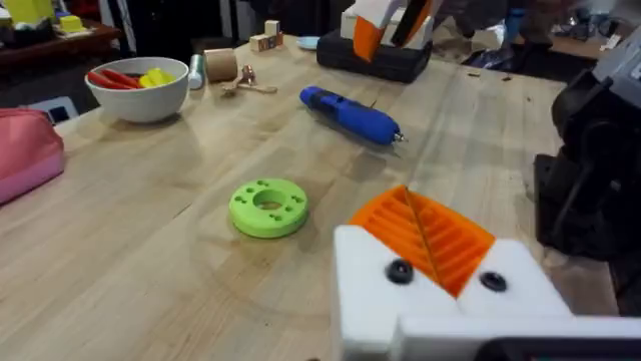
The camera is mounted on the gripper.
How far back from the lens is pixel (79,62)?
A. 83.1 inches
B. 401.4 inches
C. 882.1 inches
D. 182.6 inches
A.
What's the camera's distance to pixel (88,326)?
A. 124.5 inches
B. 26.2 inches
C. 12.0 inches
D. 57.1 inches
C.
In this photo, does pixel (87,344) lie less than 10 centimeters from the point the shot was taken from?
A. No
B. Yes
A.
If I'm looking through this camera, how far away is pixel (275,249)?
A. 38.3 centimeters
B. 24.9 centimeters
A.
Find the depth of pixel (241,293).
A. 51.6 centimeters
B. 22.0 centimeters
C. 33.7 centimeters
C.
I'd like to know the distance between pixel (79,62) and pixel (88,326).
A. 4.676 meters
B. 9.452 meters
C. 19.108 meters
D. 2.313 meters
D.
